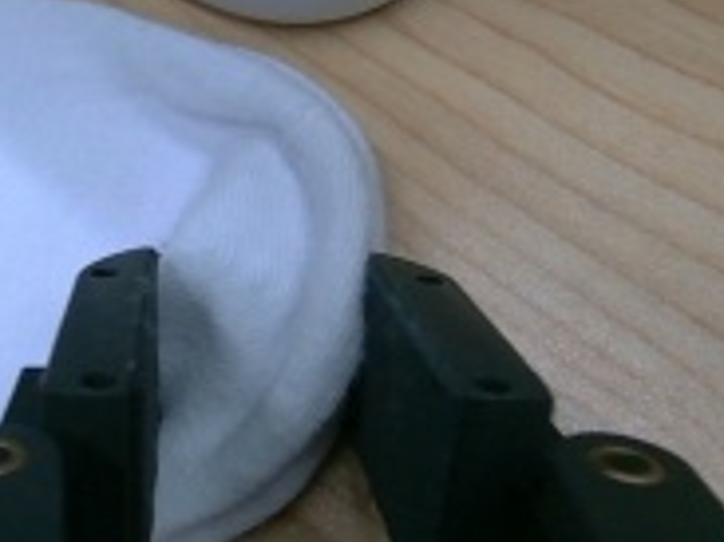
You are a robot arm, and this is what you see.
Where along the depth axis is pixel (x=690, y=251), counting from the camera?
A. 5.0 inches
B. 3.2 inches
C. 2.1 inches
A
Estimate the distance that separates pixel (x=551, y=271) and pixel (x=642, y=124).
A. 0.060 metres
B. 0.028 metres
B
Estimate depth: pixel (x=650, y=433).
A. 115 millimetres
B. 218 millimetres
A
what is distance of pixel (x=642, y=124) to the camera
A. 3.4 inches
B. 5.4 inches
B
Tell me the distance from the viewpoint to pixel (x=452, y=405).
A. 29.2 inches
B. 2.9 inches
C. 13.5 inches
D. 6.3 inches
B
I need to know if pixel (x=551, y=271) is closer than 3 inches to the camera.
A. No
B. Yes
A
